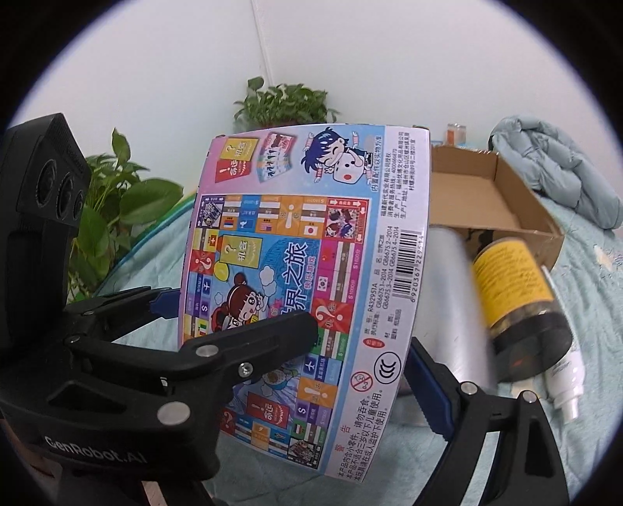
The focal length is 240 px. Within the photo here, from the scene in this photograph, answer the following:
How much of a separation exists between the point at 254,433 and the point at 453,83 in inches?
45.60

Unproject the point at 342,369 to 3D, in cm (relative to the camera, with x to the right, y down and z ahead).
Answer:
(1.3, 4.6, 9.9)

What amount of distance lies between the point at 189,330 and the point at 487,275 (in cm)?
22.2

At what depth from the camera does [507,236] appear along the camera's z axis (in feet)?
0.586

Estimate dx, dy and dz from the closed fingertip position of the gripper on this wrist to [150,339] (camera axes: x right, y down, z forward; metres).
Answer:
(-0.222, 0.061, 0.126)

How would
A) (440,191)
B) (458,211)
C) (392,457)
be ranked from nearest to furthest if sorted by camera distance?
(392,457), (458,211), (440,191)

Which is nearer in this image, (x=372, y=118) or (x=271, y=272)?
(x=271, y=272)

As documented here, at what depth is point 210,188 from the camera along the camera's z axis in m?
0.128

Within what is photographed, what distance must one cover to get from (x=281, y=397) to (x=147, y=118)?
0.888 metres

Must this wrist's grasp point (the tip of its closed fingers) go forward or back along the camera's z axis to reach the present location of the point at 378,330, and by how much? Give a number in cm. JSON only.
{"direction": "back", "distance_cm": 3.5}

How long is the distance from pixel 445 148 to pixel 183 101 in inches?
34.34

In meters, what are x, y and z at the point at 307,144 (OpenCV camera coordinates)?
(-0.004, -0.061, 0.108)

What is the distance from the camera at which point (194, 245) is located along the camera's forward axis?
13.1 centimetres

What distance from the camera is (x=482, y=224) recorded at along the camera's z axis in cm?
31.0

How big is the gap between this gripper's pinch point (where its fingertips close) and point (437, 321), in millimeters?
79

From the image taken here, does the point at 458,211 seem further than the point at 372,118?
No

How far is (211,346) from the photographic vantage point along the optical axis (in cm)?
6.7

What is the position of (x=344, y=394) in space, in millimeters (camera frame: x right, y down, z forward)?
(14, 60, 99)

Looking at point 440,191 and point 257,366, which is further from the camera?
point 440,191

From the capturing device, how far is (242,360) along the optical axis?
0.069 metres

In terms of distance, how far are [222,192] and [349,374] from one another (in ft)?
0.381

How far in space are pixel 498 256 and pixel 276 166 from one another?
0.184m

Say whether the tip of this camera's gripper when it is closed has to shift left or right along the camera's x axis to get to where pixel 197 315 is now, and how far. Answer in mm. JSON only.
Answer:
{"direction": "left", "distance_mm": 71}

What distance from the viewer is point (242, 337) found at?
76 millimetres

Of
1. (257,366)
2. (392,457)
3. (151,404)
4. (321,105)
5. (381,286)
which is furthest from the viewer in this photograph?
(321,105)

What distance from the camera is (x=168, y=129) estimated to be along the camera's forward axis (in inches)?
24.57

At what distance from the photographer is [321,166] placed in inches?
4.15
